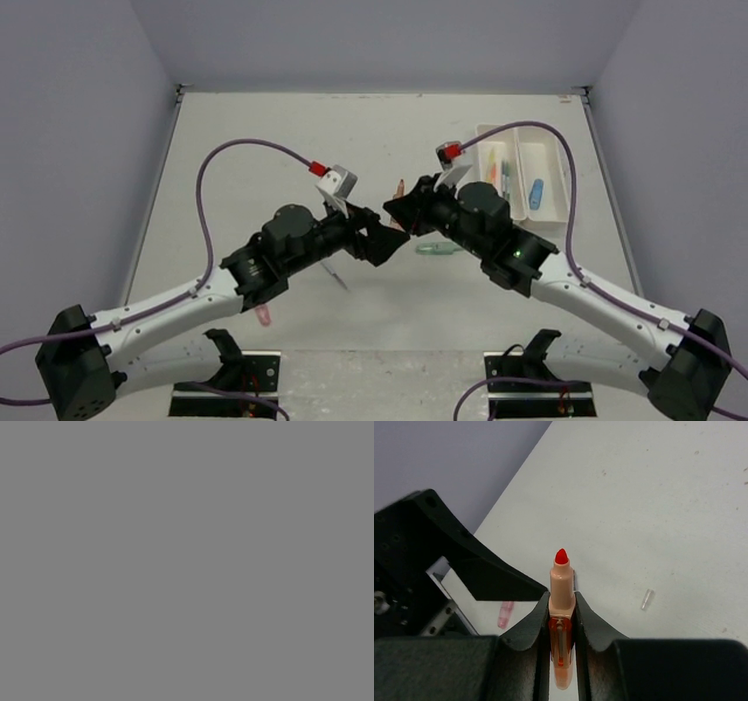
Between the uncapped orange marker located at [562, 590] and the point at [647, 593], the more distant from the lens is the point at [647, 593].
In the real scene, the uncapped orange marker located at [562, 590] and the point at [730, 436] are separated by nineteen inches, point to point.
The straight-line distance between the point at [541, 573] and the point at [395, 599] is thirteen inches.
Seen from the camera, the point at [423, 444] lies at a depth of twenty-two inches.
In this image, the depth of the point at [730, 436] is roughly sixteen inches.
The Euclidean distance from the point at [507, 671] to the point at [423, 444] measures twenty-seven inches.
